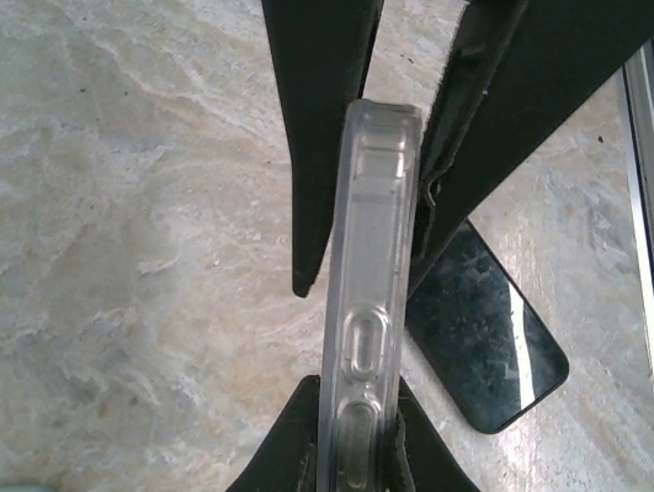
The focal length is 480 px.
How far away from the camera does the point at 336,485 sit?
2.99 inches

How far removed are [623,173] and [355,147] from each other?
345mm

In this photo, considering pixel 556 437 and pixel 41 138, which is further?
pixel 41 138

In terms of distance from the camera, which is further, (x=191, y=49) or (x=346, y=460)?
(x=191, y=49)

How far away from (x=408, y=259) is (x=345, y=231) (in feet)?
0.036

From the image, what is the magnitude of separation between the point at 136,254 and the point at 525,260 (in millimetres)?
252

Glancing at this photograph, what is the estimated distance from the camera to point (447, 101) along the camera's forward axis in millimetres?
106

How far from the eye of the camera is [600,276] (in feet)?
1.046

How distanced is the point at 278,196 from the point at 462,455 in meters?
0.195

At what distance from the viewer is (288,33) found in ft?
0.239

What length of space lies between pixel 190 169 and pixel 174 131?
31 mm

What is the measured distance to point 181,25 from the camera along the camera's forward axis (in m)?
0.355

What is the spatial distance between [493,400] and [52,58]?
0.372 metres

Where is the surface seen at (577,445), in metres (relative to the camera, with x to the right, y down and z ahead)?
(0.151, 0.121, 0.287)

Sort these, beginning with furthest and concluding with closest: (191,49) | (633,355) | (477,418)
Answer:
(191,49) > (633,355) > (477,418)

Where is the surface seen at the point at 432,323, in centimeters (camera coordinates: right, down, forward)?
(6.5, 4.8, 29.6)

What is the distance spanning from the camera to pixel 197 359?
0.289m

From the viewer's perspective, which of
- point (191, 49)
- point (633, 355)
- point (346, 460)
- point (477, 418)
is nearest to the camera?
point (346, 460)

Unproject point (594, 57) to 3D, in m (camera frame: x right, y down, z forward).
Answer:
(0.039, -0.027, 0.068)

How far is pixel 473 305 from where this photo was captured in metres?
0.300

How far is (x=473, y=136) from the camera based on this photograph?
7.9 centimetres

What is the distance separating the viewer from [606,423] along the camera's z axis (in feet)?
0.957
